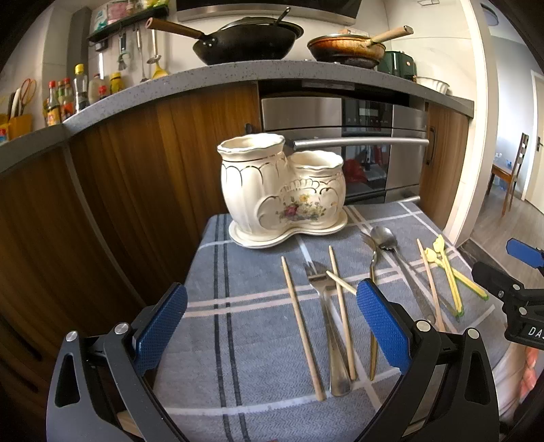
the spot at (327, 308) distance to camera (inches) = 8.5
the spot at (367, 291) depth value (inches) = 3.8
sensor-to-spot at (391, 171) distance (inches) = 23.0
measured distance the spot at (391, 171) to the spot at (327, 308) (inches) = 22.0
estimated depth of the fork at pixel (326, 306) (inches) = 8.5
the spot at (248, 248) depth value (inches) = 12.3
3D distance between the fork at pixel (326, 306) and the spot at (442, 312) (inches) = 6.0
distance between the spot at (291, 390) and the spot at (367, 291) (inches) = 4.8
